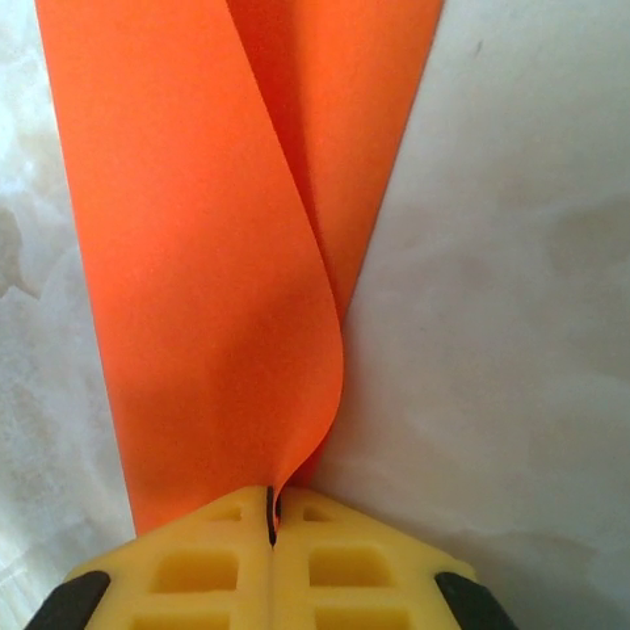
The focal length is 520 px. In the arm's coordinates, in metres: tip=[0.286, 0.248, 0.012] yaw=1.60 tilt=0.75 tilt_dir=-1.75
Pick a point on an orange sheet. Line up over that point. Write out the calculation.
Orange sheet: pixel (232, 130)
Spot straight below the gripper: (287, 507)
Error right in the picture ≈ -0.008 m
Error up in the picture ≈ 0.066 m
Picture right, in the arm's axes = (cos(yaw), sin(yaw)) = (cos(1.60), sin(1.60)) = (-0.029, 1.000)
Picture up, in the arm's axes = (-sin(yaw), cos(yaw)) = (-1.000, -0.029)
Move = error right × picture right + error up × picture up = -0.008 × (-0.029, 1.000) + 0.066 × (-1.000, -0.029) = (-0.066, -0.010) m
Target = tip + move = (0.286, 0.248) + (-0.066, -0.010) = (0.220, 0.238) m
Distance to move = √((-0.066)² + (-0.010)²) = 0.067 m
Lined up before moving (within 0.02 m)? 0.067 ≥ 0.02, so no
